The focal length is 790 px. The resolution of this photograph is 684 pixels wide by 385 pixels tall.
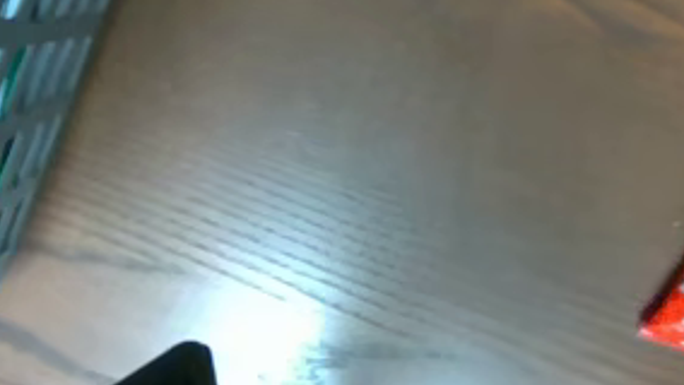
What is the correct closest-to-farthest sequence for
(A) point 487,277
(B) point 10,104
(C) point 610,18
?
1. (B) point 10,104
2. (C) point 610,18
3. (A) point 487,277

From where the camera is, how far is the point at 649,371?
0.40 m

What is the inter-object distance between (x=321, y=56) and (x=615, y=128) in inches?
6.02

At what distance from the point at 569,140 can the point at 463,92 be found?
60mm

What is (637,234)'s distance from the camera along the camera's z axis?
39.1cm

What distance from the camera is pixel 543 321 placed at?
1.329ft

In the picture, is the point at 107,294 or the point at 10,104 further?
the point at 107,294

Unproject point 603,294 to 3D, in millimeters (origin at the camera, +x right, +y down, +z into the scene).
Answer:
(136, 54, 399)

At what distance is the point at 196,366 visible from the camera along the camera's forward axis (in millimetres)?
100

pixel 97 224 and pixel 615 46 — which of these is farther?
pixel 97 224

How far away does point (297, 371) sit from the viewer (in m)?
0.42

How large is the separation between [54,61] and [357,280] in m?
0.17

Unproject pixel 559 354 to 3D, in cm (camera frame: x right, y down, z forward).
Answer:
(11.5, 8.5, 40.7)

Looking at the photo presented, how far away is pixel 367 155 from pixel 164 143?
10.0cm

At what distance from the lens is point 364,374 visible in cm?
42.0

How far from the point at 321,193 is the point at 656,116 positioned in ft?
0.57

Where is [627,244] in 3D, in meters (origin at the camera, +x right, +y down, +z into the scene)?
(0.148, 0.028, 0.393)

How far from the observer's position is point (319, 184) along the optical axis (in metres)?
0.40

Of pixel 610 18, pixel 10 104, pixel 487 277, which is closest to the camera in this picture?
pixel 10 104

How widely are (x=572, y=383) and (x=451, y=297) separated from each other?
80 millimetres

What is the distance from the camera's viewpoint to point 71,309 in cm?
42.8

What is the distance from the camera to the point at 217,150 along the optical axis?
405mm
